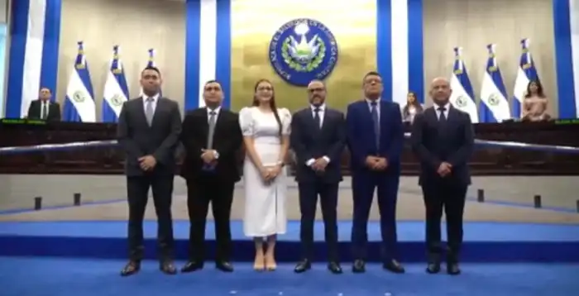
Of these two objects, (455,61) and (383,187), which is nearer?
(383,187)

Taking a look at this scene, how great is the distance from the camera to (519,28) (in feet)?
34.0

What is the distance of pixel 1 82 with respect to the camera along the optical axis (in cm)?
920

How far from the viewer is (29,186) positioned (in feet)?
19.9

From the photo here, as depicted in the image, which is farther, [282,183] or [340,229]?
[340,229]

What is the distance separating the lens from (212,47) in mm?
10516

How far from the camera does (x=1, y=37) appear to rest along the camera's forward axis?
9281 millimetres

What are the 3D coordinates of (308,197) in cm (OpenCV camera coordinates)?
(13, 33, 333)

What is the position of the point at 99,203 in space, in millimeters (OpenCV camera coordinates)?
(-2232, 656, 5875)

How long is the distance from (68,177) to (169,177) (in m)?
3.59

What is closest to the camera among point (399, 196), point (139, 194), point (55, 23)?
point (139, 194)

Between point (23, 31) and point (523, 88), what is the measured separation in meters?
9.45

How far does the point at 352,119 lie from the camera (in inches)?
133

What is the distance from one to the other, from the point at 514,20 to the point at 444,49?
150 cm

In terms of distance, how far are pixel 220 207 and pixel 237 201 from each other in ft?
7.57

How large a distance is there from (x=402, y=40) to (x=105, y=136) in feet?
20.2

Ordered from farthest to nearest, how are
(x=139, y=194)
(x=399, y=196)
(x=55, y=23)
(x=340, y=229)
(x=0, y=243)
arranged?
(x=55, y=23) → (x=399, y=196) → (x=340, y=229) → (x=0, y=243) → (x=139, y=194)

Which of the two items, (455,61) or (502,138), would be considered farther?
(455,61)

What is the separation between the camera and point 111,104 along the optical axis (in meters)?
9.96

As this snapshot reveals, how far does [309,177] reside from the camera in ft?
10.9

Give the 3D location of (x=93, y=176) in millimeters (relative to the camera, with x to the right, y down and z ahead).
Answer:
(-2494, 364, 6371)

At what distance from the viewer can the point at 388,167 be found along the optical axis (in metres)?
3.31

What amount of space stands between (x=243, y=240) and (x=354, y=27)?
770 cm
